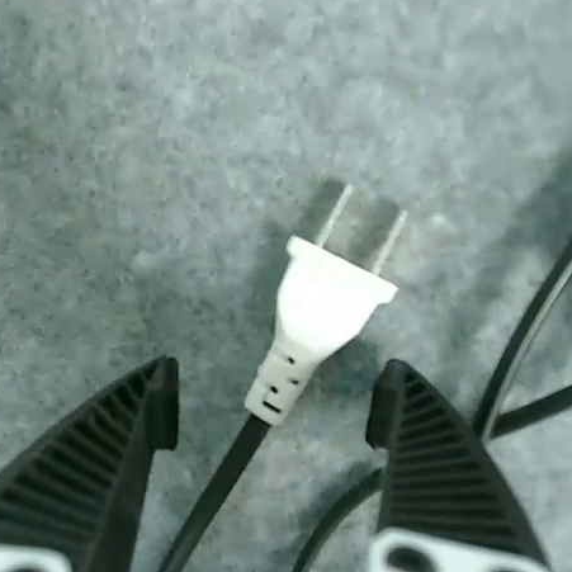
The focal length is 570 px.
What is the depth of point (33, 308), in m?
0.158
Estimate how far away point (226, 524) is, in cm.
14.4
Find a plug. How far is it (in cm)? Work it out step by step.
Position in the image: (331, 288)
Edges: (285, 274), (354, 335)
Span in pixels = √((354 − 285)² + (335 − 274)²) = 92 px
Real span ≈ 1.9 cm
Depth = focal length × real span ÷ span in pixels = 570 × 1.9 ÷ 92 = 11.8 cm
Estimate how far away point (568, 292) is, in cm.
11.5
